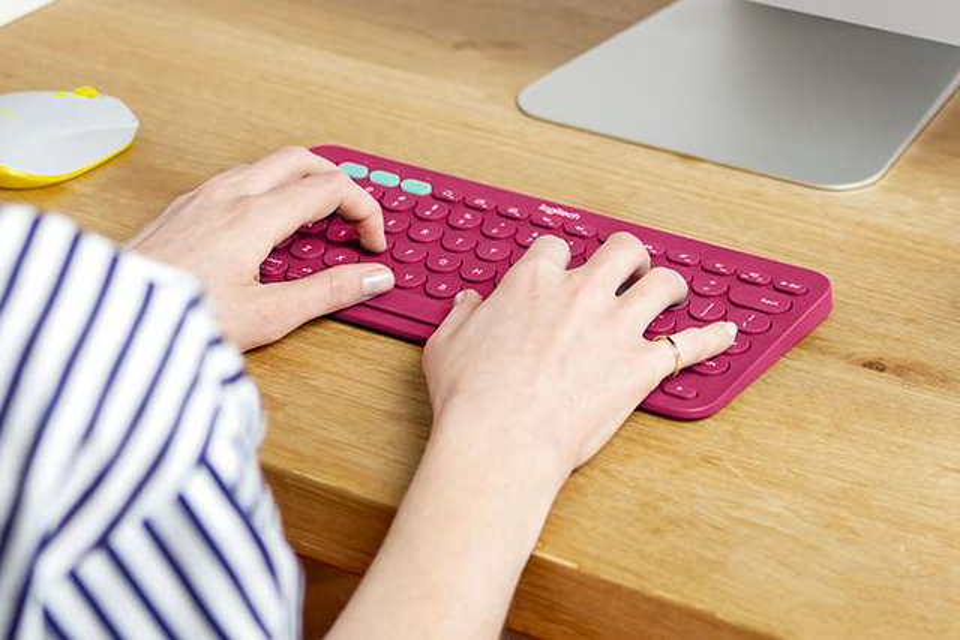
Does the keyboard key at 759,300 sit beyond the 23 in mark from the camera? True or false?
true
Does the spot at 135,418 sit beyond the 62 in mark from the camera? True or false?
false
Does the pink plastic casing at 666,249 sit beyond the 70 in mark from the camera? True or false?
false
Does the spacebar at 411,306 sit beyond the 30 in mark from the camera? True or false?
true
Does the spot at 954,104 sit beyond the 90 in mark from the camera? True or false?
false
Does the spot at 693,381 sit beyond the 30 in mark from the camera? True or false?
true
